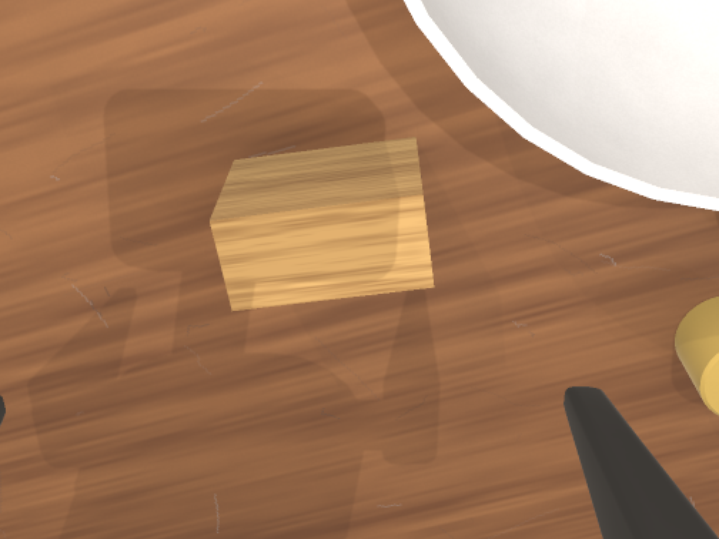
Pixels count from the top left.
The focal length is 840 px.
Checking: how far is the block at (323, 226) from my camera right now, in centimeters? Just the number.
22.3
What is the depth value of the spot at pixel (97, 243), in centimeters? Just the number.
27.6
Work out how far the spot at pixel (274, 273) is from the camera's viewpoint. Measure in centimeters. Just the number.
23.0
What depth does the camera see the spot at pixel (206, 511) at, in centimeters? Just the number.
33.2
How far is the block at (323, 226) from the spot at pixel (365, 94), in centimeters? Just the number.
5.0
